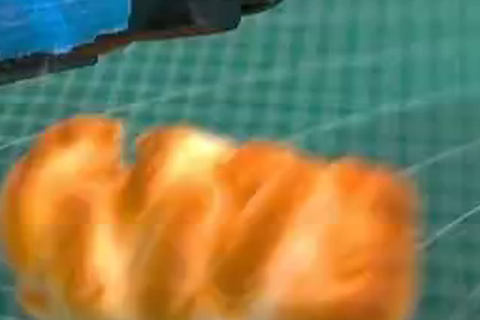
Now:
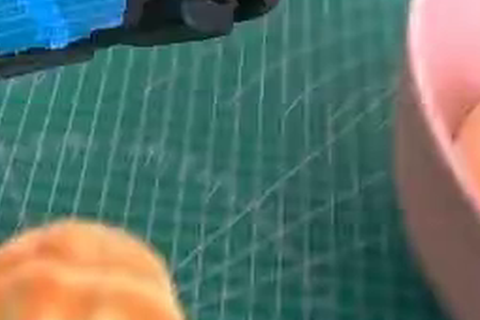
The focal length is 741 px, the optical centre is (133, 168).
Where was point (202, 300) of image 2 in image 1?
out of view
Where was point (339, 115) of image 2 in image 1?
out of view
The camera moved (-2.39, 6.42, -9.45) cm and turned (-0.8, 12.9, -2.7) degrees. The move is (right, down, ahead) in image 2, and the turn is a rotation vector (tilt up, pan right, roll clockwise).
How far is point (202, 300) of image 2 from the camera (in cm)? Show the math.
Match in image 1: out of view, so can't triangulate
Estimated depth ≈ 25.7 cm
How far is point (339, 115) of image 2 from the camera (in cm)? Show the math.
Match in image 1: out of view, so can't triangulate
Estimated depth ≈ 30.9 cm
